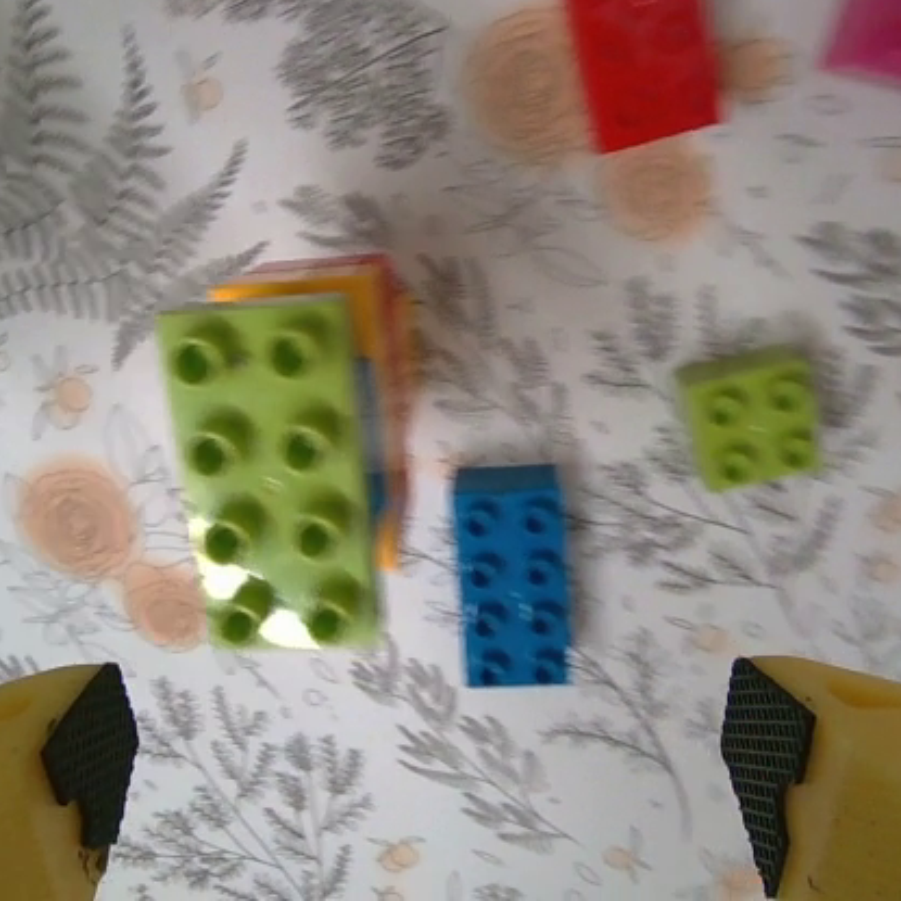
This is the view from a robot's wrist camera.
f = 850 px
- Looking from the camera, on which side of the long green brick located at (270, 470) would you fail to find the loose blue brick located at (509, 572), right or left?
- left
- To increase the gap between the small green brick located at (745, 413) and the loose blue brick located at (509, 572) by moving only the small green brick located at (745, 413), do I sweep it right or left in the image?
- right
- If a robot asked for the item further right, in the camera's view, chose wrongly, which did it take, the long green brick located at (270, 470) or the small green brick located at (745, 413)?
- the long green brick
- For a loop over y counting down from height-1 in top-left-origin pixel coordinates, which is reached first, the long red brick located at (630, 1) or the loose blue brick located at (509, 572)?
- the loose blue brick
- A caption banner slides in from one edge of the photo. From which edge, bottom or top, must it come to cover the long red brick located at (630, 1) before the loose blue brick located at (509, 572)?
- top
- Does the long green brick located at (270, 470) fail to be farther from the lens than the loose blue brick located at (509, 572)?
- yes
